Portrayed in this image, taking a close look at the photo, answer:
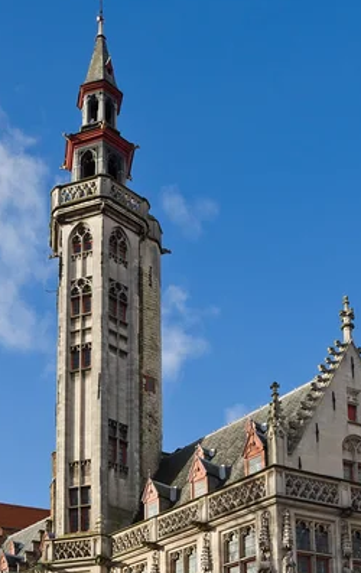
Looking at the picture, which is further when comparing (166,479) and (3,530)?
(3,530)

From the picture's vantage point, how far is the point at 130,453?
51146 mm

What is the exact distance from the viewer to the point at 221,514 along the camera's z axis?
41.6 meters

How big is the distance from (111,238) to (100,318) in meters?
4.52

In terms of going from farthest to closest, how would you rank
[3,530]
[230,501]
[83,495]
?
[3,530] → [83,495] → [230,501]

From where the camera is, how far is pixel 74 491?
50.1m

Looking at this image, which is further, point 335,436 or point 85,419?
point 85,419

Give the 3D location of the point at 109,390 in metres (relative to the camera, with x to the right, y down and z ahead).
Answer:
(-3.31, 4.82, 51.02)

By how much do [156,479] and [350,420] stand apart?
11760 millimetres

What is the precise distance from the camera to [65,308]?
53233mm

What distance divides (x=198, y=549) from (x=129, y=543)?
208 inches

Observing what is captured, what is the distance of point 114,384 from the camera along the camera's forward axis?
169 feet

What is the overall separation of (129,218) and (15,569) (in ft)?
62.7

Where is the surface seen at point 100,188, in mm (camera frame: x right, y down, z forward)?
(-3945, -4833, 54606)

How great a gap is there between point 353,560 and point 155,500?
1019 centimetres

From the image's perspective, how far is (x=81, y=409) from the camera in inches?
2012

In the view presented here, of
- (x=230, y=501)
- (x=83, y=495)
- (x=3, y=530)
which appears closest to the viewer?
(x=230, y=501)

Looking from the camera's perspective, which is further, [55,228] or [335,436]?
[55,228]

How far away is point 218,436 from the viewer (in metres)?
49.7

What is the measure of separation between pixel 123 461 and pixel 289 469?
1296cm

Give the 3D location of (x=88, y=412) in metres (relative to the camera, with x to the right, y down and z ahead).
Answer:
(-4.23, 5.80, 50.80)

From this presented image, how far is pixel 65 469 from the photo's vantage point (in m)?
50.5

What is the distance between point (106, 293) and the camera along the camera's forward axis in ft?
172
